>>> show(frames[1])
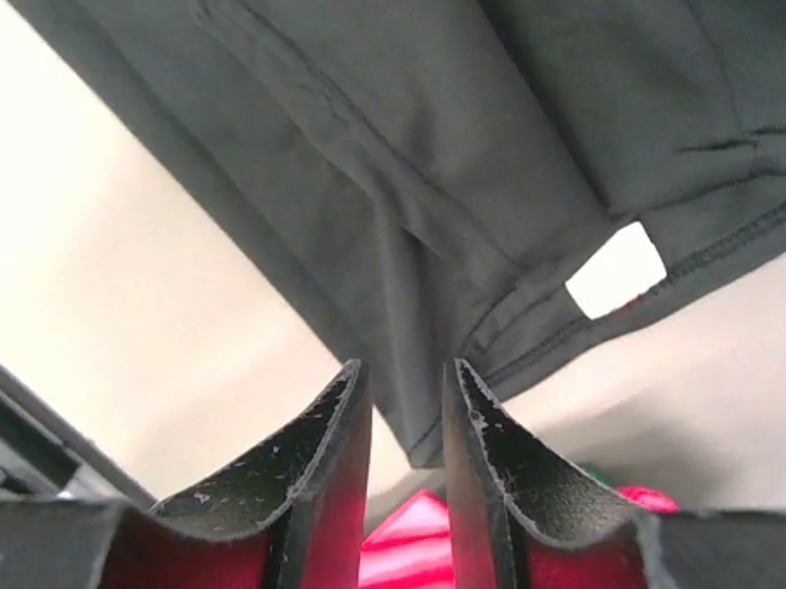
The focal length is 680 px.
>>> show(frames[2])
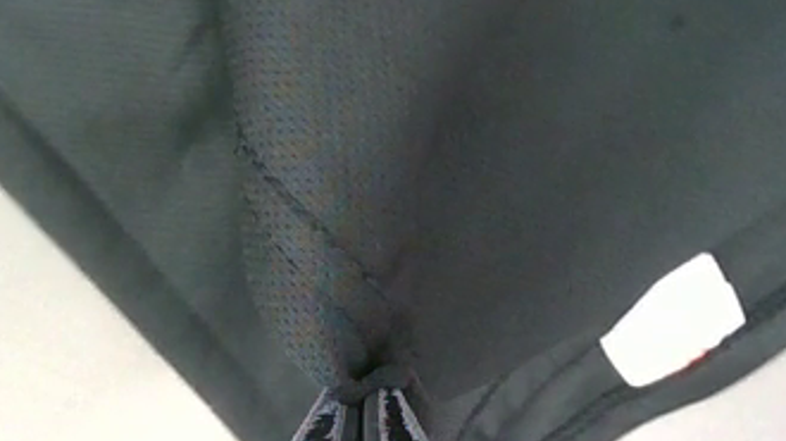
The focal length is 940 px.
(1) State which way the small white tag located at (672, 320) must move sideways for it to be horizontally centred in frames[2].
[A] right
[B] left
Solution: B
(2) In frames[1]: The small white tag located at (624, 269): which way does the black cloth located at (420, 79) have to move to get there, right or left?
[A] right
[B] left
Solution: A
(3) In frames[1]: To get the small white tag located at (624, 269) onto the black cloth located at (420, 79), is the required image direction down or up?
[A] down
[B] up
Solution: B
